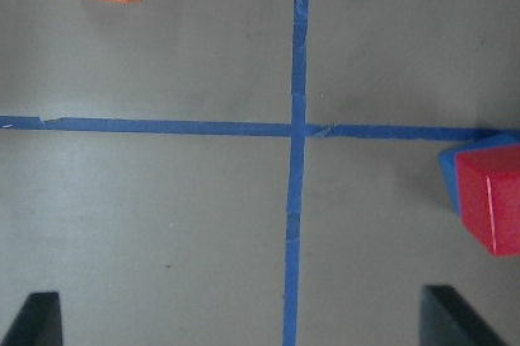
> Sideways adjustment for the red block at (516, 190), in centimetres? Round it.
The left/right gap between the gripper fingers and the red block at (516, 190) measures 17 cm right.
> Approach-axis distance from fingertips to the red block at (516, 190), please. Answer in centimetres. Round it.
The approach-axis offset between the TCP and the red block at (516, 190) is 17 cm.
